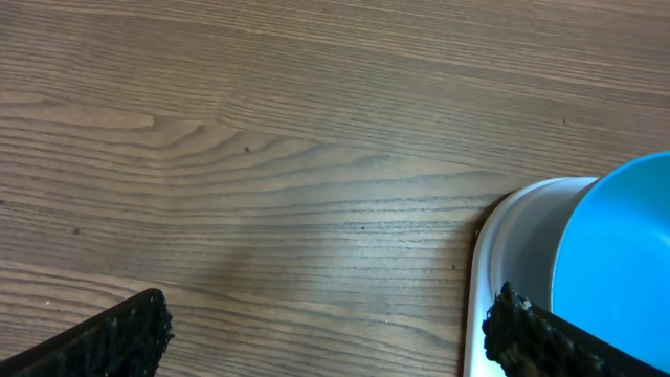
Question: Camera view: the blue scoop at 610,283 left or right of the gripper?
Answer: right

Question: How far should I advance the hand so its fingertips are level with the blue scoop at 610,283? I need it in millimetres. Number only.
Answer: 94

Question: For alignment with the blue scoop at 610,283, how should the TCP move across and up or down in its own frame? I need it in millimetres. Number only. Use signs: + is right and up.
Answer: [173, -74]

